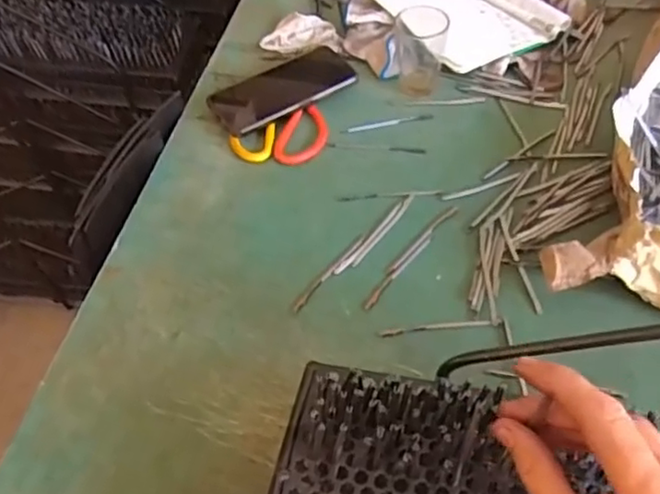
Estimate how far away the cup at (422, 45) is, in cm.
73.2
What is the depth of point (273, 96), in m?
0.713
